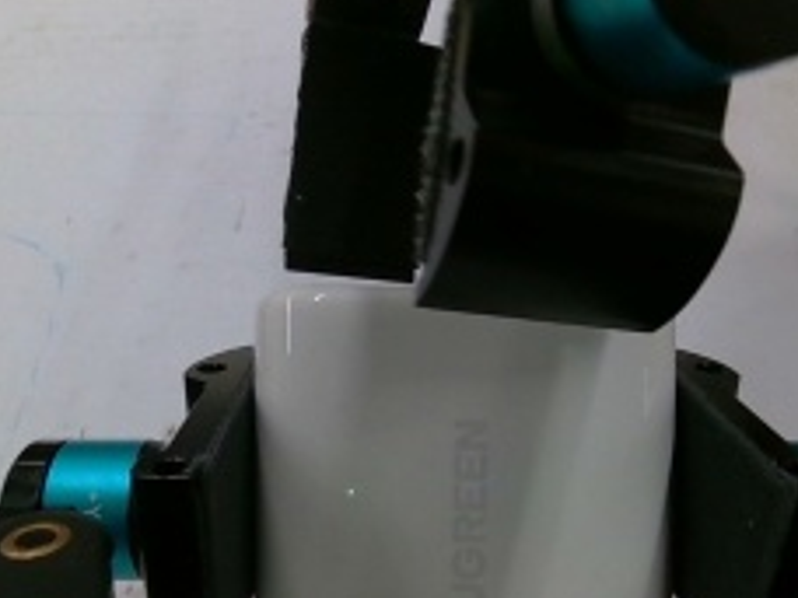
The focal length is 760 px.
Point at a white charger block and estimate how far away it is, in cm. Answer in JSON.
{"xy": [463, 435], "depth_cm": 7.4}
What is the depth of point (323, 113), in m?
0.136
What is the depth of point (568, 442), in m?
0.075
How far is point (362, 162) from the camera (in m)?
0.140
